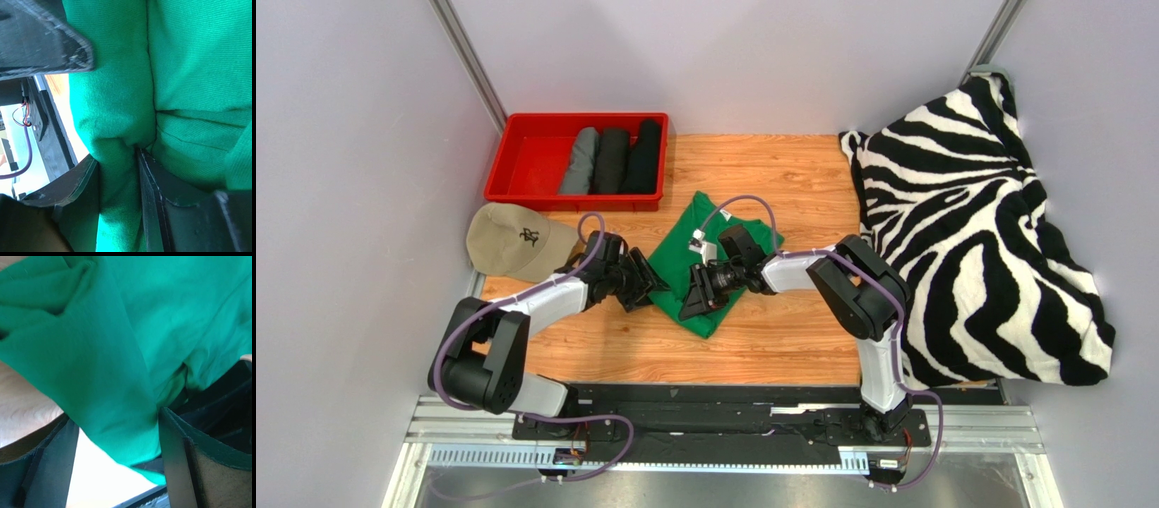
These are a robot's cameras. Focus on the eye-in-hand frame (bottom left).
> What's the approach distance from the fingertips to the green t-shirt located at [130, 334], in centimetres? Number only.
2.3
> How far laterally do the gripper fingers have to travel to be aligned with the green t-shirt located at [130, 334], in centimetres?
0.6 to the right
